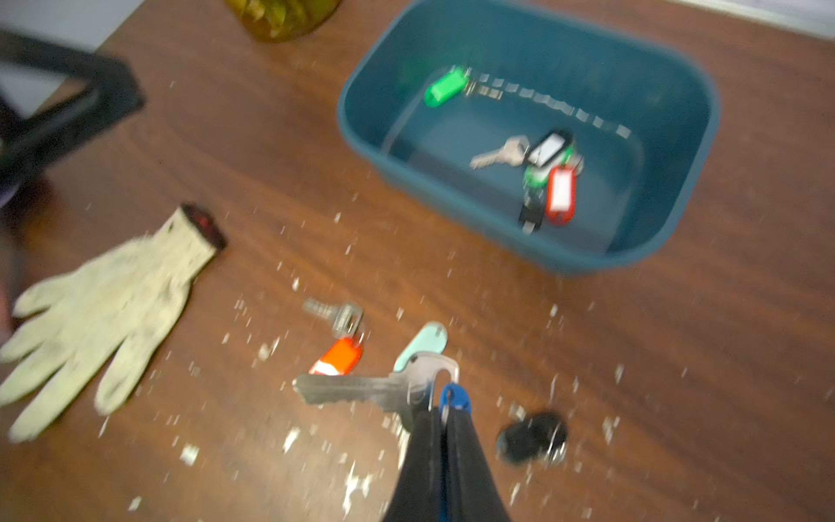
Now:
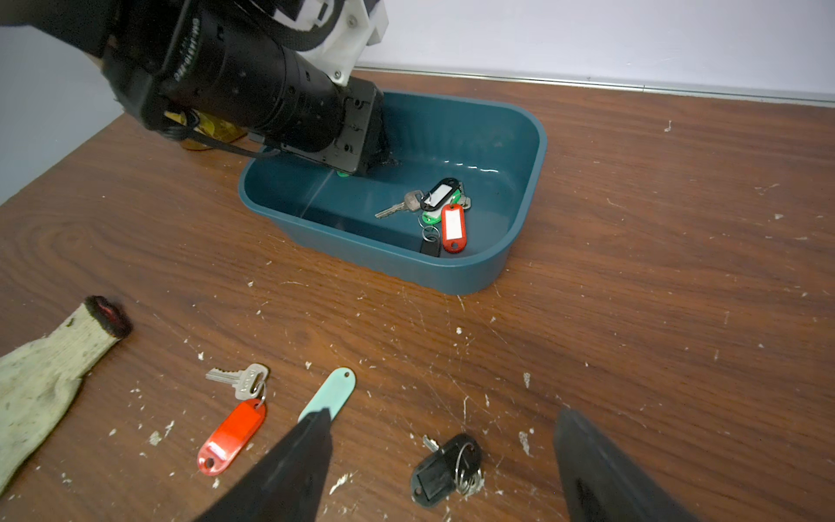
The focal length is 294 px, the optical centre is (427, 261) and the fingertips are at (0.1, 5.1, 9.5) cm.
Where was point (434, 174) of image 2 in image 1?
[543, 118]
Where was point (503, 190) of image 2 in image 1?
[628, 161]
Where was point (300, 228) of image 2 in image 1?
[394, 171]
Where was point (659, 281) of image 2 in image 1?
[788, 300]
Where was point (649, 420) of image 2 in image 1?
[737, 440]
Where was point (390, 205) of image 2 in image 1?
[486, 150]
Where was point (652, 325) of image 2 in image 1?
[765, 347]
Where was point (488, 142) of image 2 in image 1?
[624, 94]
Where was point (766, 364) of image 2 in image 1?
out of view
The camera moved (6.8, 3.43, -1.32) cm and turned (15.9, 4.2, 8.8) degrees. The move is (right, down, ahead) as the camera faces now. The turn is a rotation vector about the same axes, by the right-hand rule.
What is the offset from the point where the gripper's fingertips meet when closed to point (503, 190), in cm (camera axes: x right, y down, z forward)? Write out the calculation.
In image 1: (628, 161)
Lens distortion: small
Without the rotation = (628, 161) rotated by (-15.9, -4.2, -8.8) degrees = (577, 224)
Disparity in x = 577 - 503 = 74 px
Pixels from centre = 577 - 427 = 150 px
Depth = (focal length · move right - pixels from centre · move ahead) / disparity = (294 · 6.8 - 150 · (-1.32)) / 74 = (1999.2 - (-198)) / 74 = 2197.2 / 74 = 29.7 cm
Right of the camera ≈ 7.7 cm
Down from the camera ≈ -6.7 cm
From the fingertips = (right, down, depth) - fingertips = (7.7, -6.7, 29.7) - (0.1, 5.1, 9.5) = (7.6, -11.8, 20.2) cm
Between the fingers? no
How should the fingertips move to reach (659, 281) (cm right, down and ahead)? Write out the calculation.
In image 1: (788, 300)
Lens distortion: small
Without the rotation = (788, 300) rotated by (-15.9, -4.2, -8.8) degrees = (761, 327)
Disparity in x = 761 - 659 = 102 px
Pixels from centre = 761 - 427 = 334 px
Depth = (focal length · move right - pixels from centre · move ahead) / disparity = (294 · 6.8 - 334 · (-1.32)) / 102 = (1999.2 - (-440.88)) / 102 = 2440.08 / 102 = 23.9 cm
Right of the camera = (x - centre x) · depth / focal length = (659 - 427) · 23.9 / 294 = 18.9 cm
Down from the camera = (y - centre y) · depth / focal length = (281 - 261) · 23.9 / 294 = 1.6 cm
From the fingertips = (right, down, depth) - fingertips = (18.9, 1.6, 23.9) - (0.1, 5.1, 9.5) = (18.8, -3.5, 14.4) cm
Between the fingers? no
